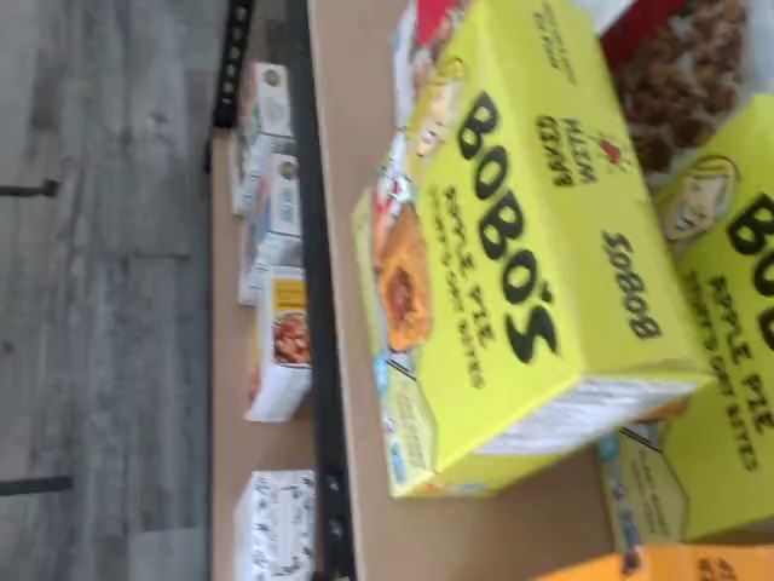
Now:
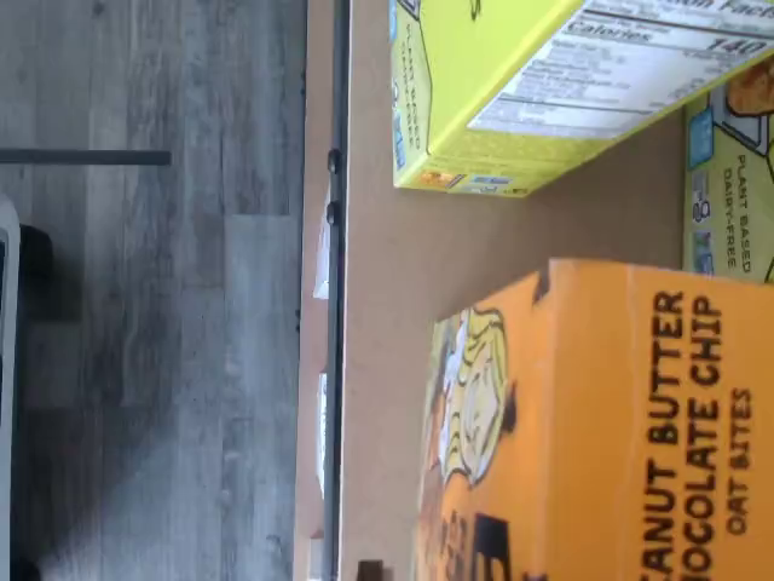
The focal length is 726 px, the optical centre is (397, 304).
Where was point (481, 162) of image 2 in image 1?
[472, 475]
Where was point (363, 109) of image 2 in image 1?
[362, 439]
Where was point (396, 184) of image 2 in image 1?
[394, 494]
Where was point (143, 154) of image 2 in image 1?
[44, 481]
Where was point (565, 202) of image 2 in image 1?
[520, 496]
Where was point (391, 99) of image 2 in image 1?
[383, 429]
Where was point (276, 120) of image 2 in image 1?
[181, 434]
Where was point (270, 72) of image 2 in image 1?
[175, 390]
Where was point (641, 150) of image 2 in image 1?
hidden
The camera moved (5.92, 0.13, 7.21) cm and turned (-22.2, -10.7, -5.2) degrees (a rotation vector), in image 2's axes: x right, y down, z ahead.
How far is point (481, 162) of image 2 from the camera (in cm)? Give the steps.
Same point in image 1: (472, 475)
Lens distortion: small
Without the rotation = (472, 475) rotated by (22.2, 10.7, 5.2) degrees = (609, 203)
Disparity in x = 609 - 481 = 128 px
Pixels from centre = 609 - 397 = 212 px
Depth = (focal length × move right - pixels from centre × move ahead) / disparity = (726 × 5.92 - 212 × 7.21) / 128 = (4297.92 - 1528.52) / 128 = 2769.4 / 128 = 21.6 cm
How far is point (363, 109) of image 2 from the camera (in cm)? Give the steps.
Same point in image 1: (362, 439)
Lens distortion: small
Without the rotation = (362, 439) rotated by (22.2, 10.7, 5.2) degrees = (501, 156)
Disparity in x = 501 - 363 = 138 px
Pixels from centre = 501 - 397 = 104 px
Depth = (focal length × move right - pixels from centre × move ahead) / disparity = (726 × 5.92 - 104 × 7.21) / 138 = (4297.92 - 749.84) / 138 = 3548.08 / 138 = 25.7 cm
